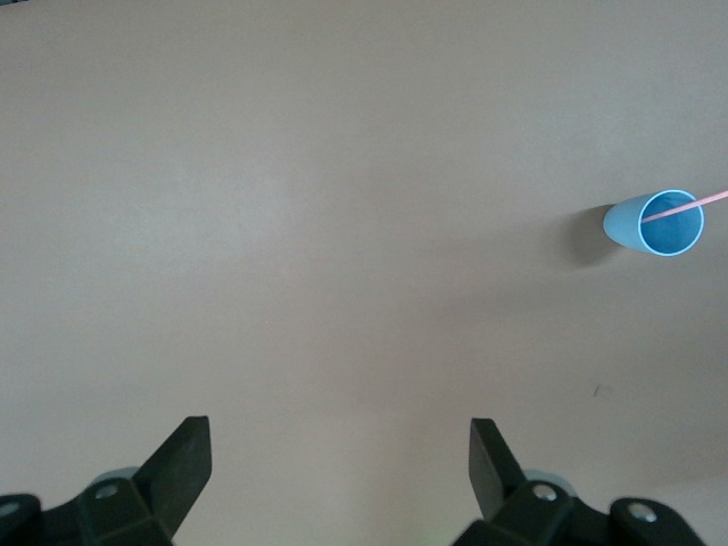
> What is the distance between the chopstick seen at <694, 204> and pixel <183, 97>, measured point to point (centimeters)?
65
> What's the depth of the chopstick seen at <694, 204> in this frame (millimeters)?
496
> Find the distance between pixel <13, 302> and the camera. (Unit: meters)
0.63
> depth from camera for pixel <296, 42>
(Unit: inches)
23
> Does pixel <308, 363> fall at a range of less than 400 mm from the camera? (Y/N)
N.
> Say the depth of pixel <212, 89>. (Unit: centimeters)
59
